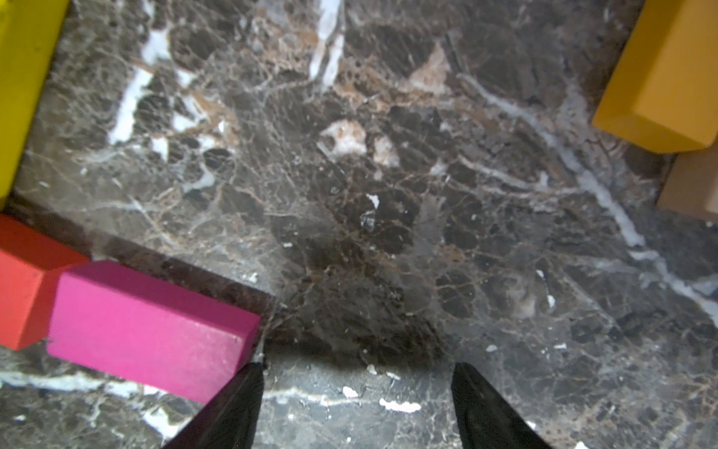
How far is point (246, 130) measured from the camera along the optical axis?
0.286 feet

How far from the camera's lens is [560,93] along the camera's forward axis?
0.089m

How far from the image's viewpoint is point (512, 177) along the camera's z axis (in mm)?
93

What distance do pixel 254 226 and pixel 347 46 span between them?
0.066m

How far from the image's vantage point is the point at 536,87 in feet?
0.289

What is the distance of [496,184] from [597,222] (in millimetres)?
43

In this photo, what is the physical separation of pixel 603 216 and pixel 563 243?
0.057ft

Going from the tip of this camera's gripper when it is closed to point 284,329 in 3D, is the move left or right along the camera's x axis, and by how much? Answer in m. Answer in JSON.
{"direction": "left", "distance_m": 0.029}

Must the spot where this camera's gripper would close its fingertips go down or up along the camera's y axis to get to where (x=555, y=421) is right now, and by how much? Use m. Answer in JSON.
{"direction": "down", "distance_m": 0.028}

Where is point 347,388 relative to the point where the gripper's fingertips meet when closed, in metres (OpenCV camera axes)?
(-0.004, 0.011, 0.010)

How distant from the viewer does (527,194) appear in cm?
9.4

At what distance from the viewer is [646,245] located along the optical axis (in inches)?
3.89

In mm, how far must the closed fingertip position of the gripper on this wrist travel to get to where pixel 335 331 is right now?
17

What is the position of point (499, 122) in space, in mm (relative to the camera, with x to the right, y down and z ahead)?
(51, -36, 89)

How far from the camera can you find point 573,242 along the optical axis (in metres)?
0.098

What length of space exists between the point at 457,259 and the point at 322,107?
0.072 m

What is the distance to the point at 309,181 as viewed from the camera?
0.298 feet

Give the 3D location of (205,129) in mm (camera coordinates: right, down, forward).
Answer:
(-52, -32, 87)

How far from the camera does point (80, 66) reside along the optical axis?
8.2 centimetres

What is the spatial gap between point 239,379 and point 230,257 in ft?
0.127

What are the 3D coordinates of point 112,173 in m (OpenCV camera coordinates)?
(-0.085, -0.019, 0.088)

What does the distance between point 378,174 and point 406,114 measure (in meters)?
0.021
